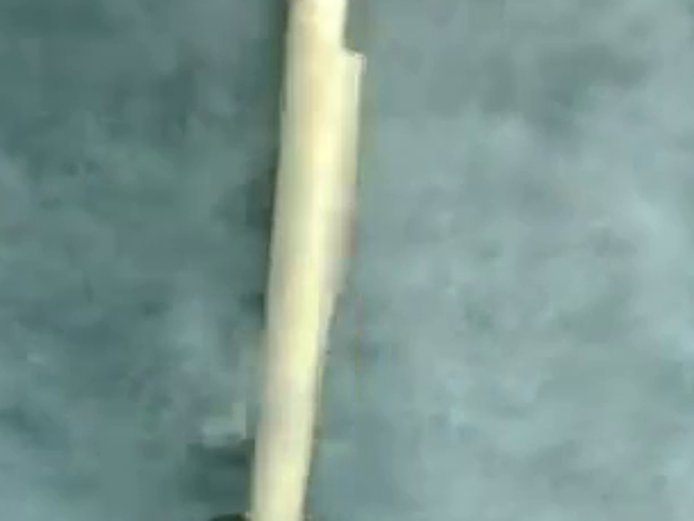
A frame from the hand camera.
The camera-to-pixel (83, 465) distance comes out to 12.9 centimetres.
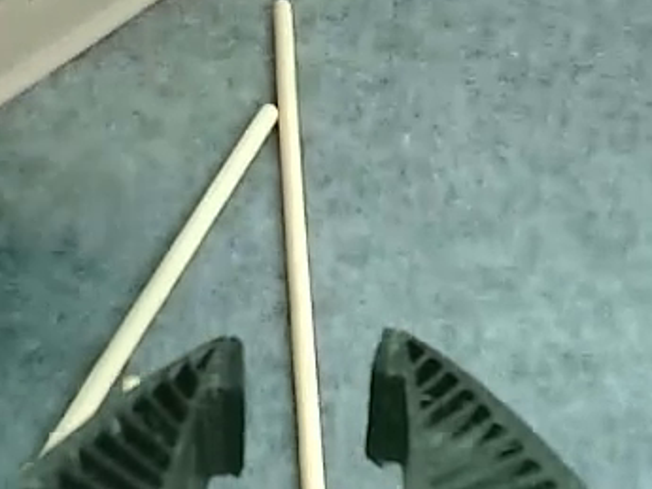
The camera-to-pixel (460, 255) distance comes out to 24.7 centimetres.
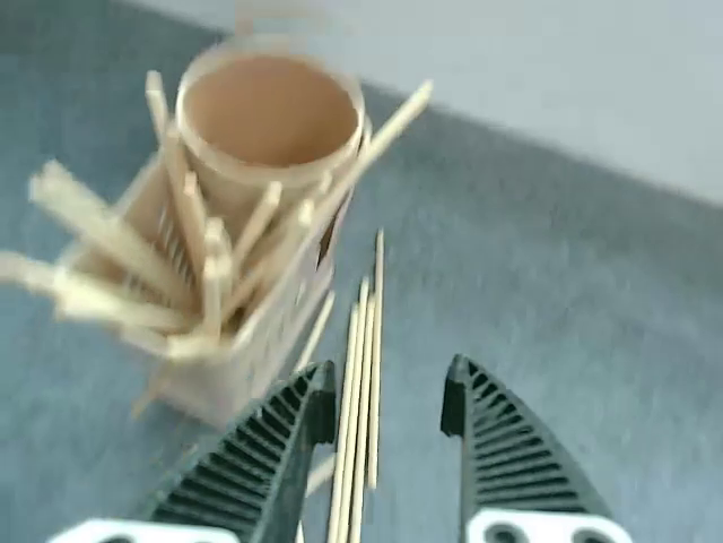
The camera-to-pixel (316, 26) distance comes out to 44.8 centimetres.
